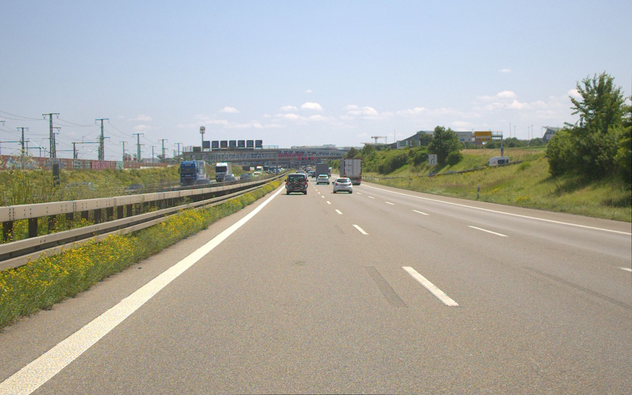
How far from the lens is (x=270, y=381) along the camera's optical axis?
27.6ft

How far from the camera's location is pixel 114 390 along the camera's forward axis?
26.2 feet

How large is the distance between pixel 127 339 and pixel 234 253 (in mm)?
11805

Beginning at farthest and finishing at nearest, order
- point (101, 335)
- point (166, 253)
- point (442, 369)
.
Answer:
point (166, 253), point (101, 335), point (442, 369)

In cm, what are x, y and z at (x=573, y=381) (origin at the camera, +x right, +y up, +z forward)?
(196, -140, 848)

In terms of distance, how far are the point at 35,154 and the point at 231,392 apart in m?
12.7

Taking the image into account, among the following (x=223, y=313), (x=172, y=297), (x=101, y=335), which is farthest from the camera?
(x=172, y=297)

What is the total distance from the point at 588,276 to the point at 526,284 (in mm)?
1749

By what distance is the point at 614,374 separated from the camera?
8825 millimetres

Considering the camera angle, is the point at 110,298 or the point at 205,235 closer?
the point at 110,298

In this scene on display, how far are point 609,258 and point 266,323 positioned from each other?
11667 mm

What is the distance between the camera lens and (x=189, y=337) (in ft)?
34.8

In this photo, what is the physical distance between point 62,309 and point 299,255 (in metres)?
9.19

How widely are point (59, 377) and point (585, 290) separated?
8869 mm

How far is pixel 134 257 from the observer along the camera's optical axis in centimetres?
1837

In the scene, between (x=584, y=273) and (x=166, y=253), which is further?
(x=166, y=253)

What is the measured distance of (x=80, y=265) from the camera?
47.2 feet

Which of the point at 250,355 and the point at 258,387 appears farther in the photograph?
the point at 250,355

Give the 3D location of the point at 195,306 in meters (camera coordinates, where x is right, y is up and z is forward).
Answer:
(-1.39, -1.32, 13.25)

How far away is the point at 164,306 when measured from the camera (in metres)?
13.1

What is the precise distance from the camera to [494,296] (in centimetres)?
1443

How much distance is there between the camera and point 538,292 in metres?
15.0

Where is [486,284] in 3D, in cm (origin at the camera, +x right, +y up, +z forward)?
(247, -129, 1619)
